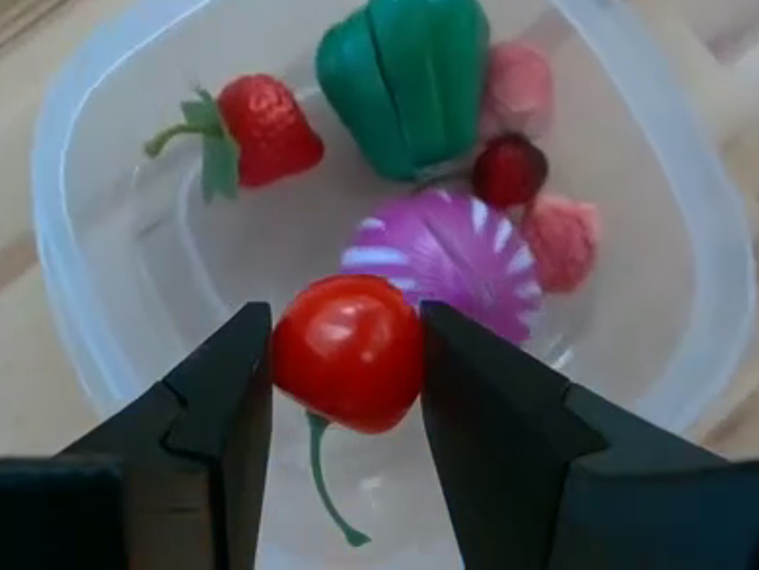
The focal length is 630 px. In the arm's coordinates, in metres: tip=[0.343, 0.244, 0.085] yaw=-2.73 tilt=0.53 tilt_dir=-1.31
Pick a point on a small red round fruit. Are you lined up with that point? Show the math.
Small red round fruit: pixel (347, 353)
Going straight down, the gripper lands at: (357, 335)
Gap right in the image ≈ -0.005 m
Gap up in the image ≈ -0.003 m
Image right, in the arm's axes = (cos(yaw), sin(yaw)) = (cos(-2.73), sin(-2.73)) = (-0.916, -0.400)
Image up, in the arm's axes = (-sin(yaw), cos(yaw)) = (0.400, -0.916)
Move = gap right · image right + gap up · image up = -0.005 · (-0.916, -0.400) + (-0.003) · (0.400, -0.916) = (0.003, 0.005) m
New position = tip + move = (0.343, 0.244) + (0.003, 0.005) = (0.346, 0.249) m
Distance to move = √(0.003² + 0.005²) = 0.006 m
Lined up (within 0.02 m)? 0.006 < 0.02, so yes
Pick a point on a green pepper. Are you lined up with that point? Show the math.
Green pepper: pixel (409, 65)
Going straight down, the gripper lands at: (357, 335)
Gap right in the image ≈ 0.023 m
Gap up in the image ≈ 0.070 m
Image right, in the arm's axes = (cos(yaw), sin(yaw)) = (cos(-2.73), sin(-2.73)) = (-0.916, -0.400)
Image up, in the arm's axes = (-sin(yaw), cos(yaw)) = (0.400, -0.916)
Move = gap right · image right + gap up · image up = 0.023 · (-0.916, -0.400) + 0.070 · (0.400, -0.916) = (0.007, -0.073) m
New position = tip + move = (0.343, 0.244) + (0.007, -0.073) = (0.350, 0.171) m
Distance to move = √(0.007² + (-0.073)²) = 0.073 m
Lined up (within 0.02 m)? 0.073 ≥ 0.02, so no
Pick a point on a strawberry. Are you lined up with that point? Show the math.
Strawberry: pixel (259, 133)
Going straight down, the gripper lands at: (357, 335)
Gap right in the image ≈ -0.015 m
Gap up in the image ≈ 0.055 m
Image right, in the arm's axes = (cos(yaw), sin(yaw)) = (cos(-2.73), sin(-2.73)) = (-0.916, -0.400)
Image up, in the arm's axes = (-sin(yaw), cos(yaw)) = (0.400, -0.916)
Move = gap right · image right + gap up · image up = -0.015 · (-0.916, -0.400) + 0.055 · (0.400, -0.916) = (0.036, -0.044) m
New position = tip + move = (0.343, 0.244) + (0.036, -0.044) = (0.379, 0.200) m
Distance to move = √(0.036² + (-0.044)²) = 0.057 m
Lined up (within 0.02 m)? 0.057 ≥ 0.02, so no
